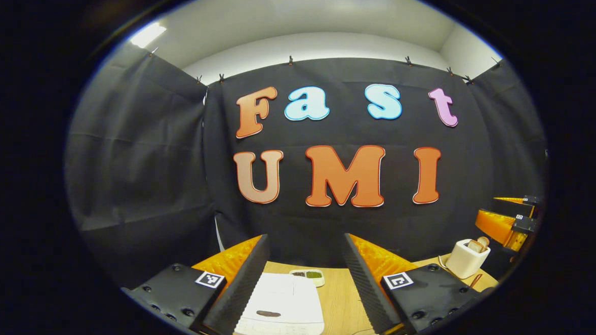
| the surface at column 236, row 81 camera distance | 34.0 inches. |
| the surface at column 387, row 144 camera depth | 21.8 inches. |
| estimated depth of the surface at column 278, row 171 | 28.2 inches. |
